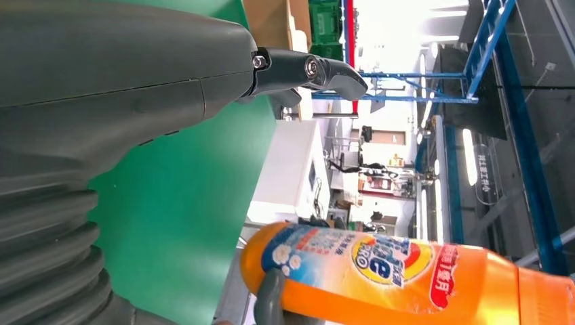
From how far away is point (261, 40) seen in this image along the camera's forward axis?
0.82 meters

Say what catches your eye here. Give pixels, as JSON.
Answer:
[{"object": "brand label", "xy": [380, 261]}]
